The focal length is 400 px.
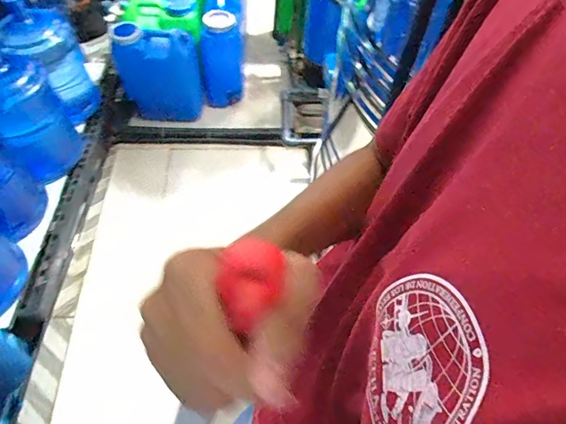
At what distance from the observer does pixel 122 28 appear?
5.024 feet

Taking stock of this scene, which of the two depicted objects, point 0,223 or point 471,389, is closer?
point 471,389

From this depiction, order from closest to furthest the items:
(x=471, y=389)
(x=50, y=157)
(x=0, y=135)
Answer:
1. (x=471, y=389)
2. (x=0, y=135)
3. (x=50, y=157)

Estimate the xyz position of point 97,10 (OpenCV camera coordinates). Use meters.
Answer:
(-1.004, -1.095, 2.124)

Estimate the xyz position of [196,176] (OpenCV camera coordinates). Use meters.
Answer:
(-0.364, -0.151, 1.677)

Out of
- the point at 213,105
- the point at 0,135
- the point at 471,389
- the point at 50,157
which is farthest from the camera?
the point at 213,105

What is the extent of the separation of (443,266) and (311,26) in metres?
1.63

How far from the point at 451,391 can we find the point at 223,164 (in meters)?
1.59

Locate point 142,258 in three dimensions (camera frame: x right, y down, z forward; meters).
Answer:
(-0.507, 0.165, 1.431)

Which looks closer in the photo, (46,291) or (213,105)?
(46,291)

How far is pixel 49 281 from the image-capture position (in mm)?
1242

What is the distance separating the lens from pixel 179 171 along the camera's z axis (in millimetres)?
1684

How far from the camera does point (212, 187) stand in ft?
5.42

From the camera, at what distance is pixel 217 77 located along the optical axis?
1813mm

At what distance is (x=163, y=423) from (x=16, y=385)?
16.78 inches

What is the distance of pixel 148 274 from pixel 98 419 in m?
0.46

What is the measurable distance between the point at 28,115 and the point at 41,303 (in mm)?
585

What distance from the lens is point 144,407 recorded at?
119.0cm

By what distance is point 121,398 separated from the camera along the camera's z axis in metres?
1.18

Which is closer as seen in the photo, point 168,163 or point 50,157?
point 50,157

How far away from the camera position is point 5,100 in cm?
111.9

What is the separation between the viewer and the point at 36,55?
124.2 cm

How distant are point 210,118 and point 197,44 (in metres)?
0.35
